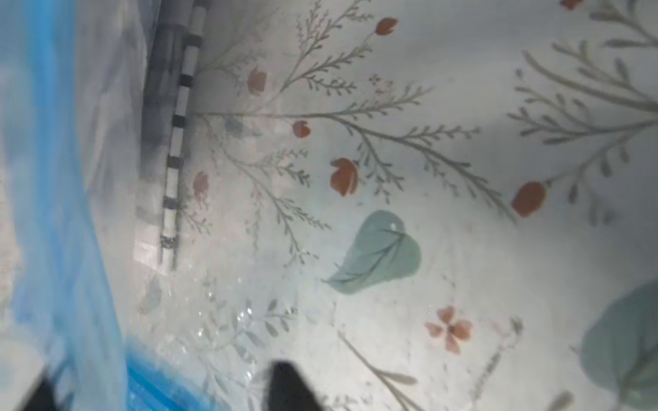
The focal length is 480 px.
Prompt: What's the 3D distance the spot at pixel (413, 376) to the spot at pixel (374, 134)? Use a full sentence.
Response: A string stretched from the spot at pixel (413, 376) to the spot at pixel (374, 134) would measure 6.4 cm.

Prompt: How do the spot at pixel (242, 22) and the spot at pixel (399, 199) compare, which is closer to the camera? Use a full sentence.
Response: Comparing how far the spot at pixel (242, 22) and the spot at pixel (399, 199) are from the camera, the nearer is the spot at pixel (399, 199).

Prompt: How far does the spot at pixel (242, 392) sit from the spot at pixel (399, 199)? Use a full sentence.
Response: The distance from the spot at pixel (399, 199) to the spot at pixel (242, 392) is 9.5 cm.

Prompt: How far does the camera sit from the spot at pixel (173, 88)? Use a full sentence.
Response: Relative to the camera, the spot at pixel (173, 88) sits at a depth of 21.9 cm.

